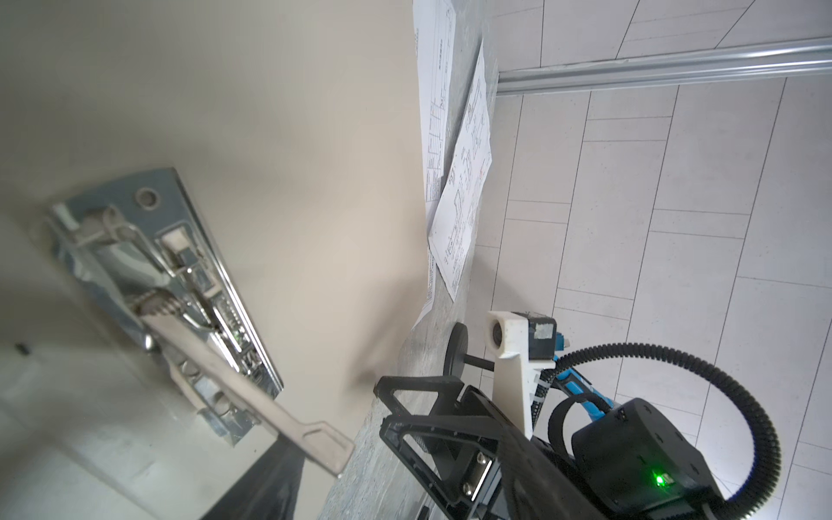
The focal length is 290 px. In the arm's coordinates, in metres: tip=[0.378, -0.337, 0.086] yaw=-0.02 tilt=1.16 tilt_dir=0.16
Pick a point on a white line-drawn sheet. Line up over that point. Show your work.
White line-drawn sheet: at (452, 230)
Going straight down, the gripper lands at: (246, 386)
Error right in the image ≈ 0.322 m
Error up in the image ≈ 0.013 m
Image right, in the arm's axes = (cos(yaw), sin(yaw)) = (cos(-0.02), sin(-0.02)) = (1.000, -0.020)
Image up, in the arm's axes = (-sin(yaw), cos(yaw)) = (0.020, 1.000)
Move = error right * image right + error up * image up = 0.322 * (1.000, -0.020) + 0.013 * (0.020, 1.000) = (0.322, 0.007) m
New position = tip + move = (0.378, -0.337) + (0.322, 0.007) = (0.700, -0.330) m
Distance to move = sqrt(0.322^2 + 0.007^2) = 0.322 m
Lined up to begin with (within 0.02 m)? 0.322 >= 0.02, so no
